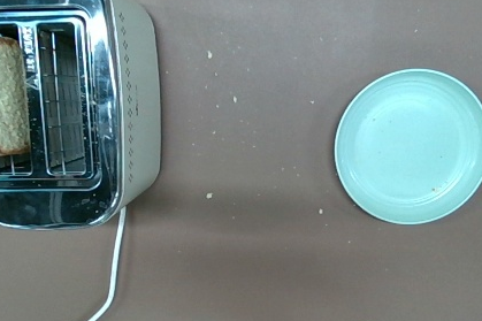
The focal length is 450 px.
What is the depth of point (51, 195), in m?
0.42
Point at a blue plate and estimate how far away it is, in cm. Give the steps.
Pixel: (414, 136)
Edge pixels: (413, 69), (413, 223)
Span in pixels = 223 − 69 = 154 px
Actual span ≈ 19.8 cm
Depth = focal length × actual span / span in pixels = 450 × 19.8 / 154 = 57.9 cm
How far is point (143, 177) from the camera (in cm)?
50.6
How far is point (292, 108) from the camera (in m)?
0.58
